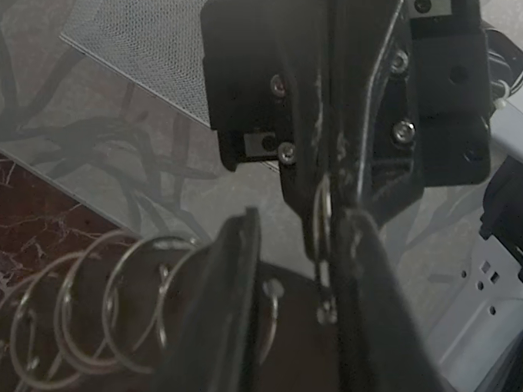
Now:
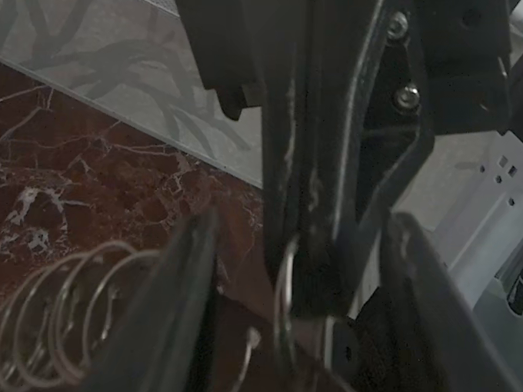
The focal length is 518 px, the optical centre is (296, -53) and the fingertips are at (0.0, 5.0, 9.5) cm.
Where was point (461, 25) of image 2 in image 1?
[450, 81]
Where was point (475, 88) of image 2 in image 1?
[460, 140]
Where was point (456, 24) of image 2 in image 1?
[445, 79]
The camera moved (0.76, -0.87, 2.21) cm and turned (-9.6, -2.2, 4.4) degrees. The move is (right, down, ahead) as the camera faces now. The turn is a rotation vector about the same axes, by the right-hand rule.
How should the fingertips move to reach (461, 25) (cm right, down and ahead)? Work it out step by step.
In image 1: (450, 81)
Lens distortion: small, but non-square pixels can throw off triangulation
Depth ≈ 15.9 cm
Right of the camera ≈ 5.1 cm
Down from the camera ≈ 2.2 cm
From the fingertips = (right, down, depth) − fingertips = (5.1, 2.2, 15.9) − (0.0, 5.0, 9.5) = (5.1, -2.8, 6.4) cm
If I closed now, would that point be between the fingertips? no
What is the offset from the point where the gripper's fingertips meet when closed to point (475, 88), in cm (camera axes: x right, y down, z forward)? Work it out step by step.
In image 1: (460, 140)
Lens distortion: small, but non-square pixels can throw off triangulation
Depth ≈ 16.1 cm
Right of the camera ≈ 5.6 cm
Down from the camera ≈ 4.1 cm
From the fingertips = (right, down, depth) − fingertips = (5.6, 4.1, 16.1) − (0.0, 5.0, 9.5) = (5.6, -0.9, 6.6) cm
If I closed now, would that point be between the fingertips? no
